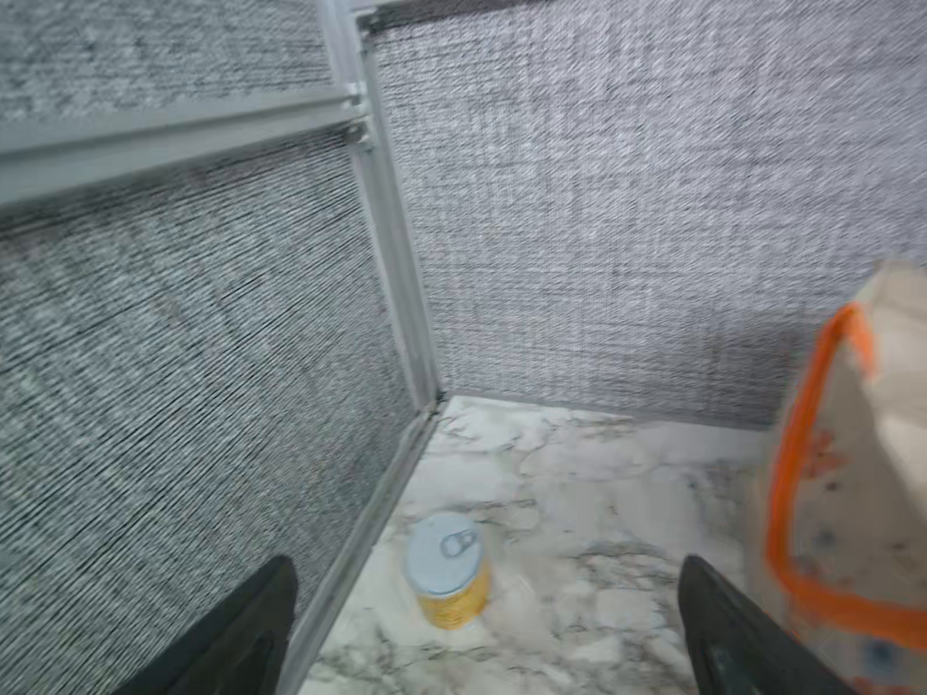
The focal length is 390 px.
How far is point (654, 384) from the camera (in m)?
0.543
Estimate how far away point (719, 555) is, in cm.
37.5
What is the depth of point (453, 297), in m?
0.577
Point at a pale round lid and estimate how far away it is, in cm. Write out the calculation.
Pixel: (444, 546)
Opposite edges: (407, 553), (482, 553)
Span in the image = 482 - 407 = 75 px
True span ~ 6.9 cm
Depth = focal length * true span / span in the image = 390 * 6.9 / 75 = 35.9 cm
